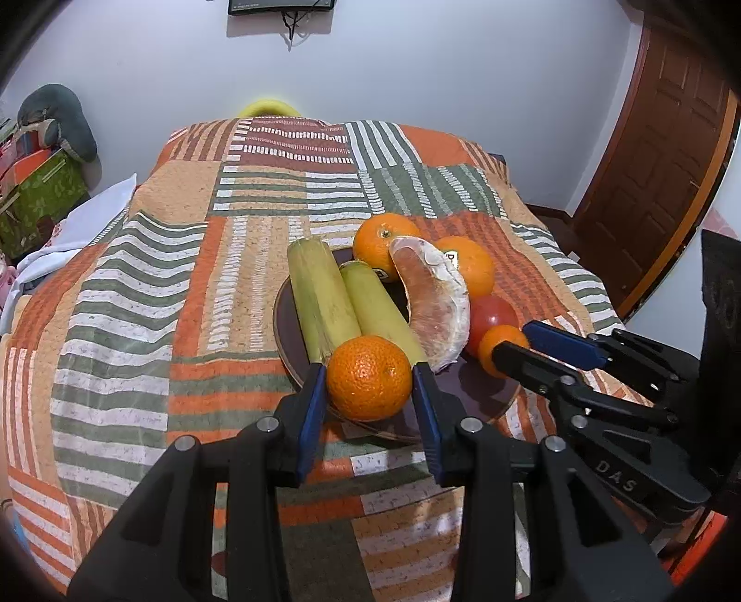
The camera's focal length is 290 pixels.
| the peeled pomelo segment at (x=436, y=287) width, estimated | 43 millimetres |
